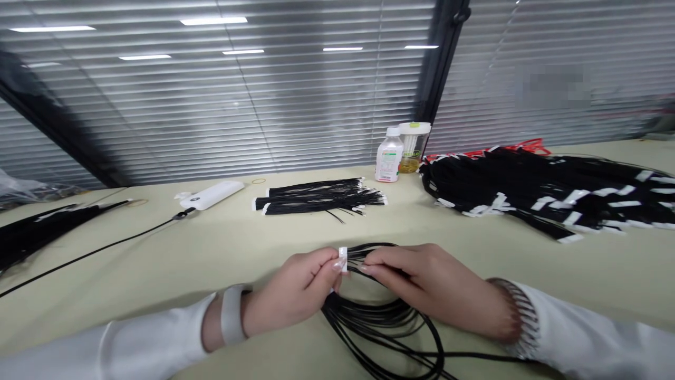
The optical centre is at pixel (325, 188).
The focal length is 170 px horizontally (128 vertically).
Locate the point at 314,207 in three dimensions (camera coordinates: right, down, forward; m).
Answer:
(-0.025, 0.056, 0.382)

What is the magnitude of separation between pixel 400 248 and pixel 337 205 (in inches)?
8.80

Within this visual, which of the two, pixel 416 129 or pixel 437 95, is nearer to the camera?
pixel 416 129

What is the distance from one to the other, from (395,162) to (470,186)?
0.173 m

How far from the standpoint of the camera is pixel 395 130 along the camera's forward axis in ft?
1.368

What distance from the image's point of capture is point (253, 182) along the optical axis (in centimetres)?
56.3

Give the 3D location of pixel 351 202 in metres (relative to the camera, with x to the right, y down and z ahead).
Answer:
(0.058, 0.042, 0.384)

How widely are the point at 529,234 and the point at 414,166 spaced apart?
0.322m

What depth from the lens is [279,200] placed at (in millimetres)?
420

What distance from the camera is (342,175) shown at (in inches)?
22.59

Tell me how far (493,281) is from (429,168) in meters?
0.384

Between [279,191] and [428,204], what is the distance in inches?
14.23

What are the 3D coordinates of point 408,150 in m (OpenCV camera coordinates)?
(0.241, -0.145, 0.501)

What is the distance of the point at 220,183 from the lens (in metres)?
0.496

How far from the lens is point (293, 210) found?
14.91 inches

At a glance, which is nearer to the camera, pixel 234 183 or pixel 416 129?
pixel 416 129

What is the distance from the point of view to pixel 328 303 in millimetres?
173

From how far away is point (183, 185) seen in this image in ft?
2.200

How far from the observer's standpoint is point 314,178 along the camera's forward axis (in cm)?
55.9

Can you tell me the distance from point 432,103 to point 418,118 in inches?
2.32
